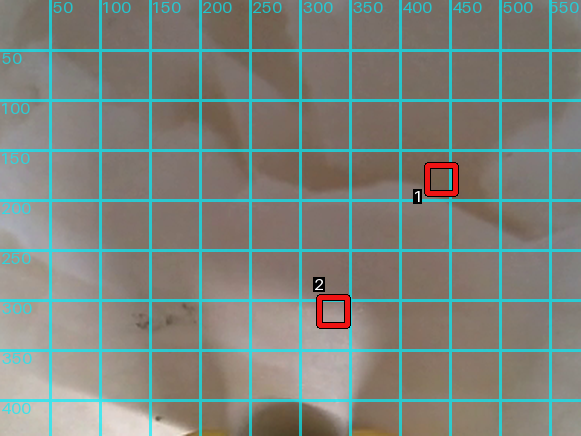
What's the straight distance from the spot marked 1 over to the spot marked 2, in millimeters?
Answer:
About 24 mm.
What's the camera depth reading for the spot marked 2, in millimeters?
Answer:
About 82 mm.
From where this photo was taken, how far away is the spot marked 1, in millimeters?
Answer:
About 71 mm.
